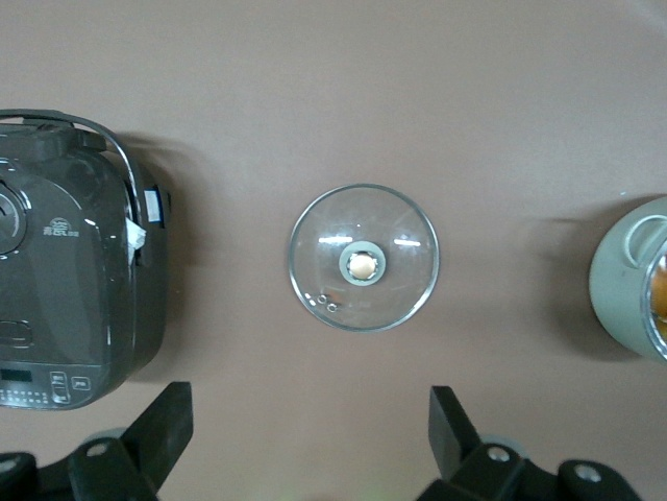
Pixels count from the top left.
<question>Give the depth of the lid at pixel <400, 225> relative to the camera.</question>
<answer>25.3 inches</answer>
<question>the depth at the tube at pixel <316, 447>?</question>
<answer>not in view</answer>
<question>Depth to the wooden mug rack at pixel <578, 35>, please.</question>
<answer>wooden mug rack not visible</answer>
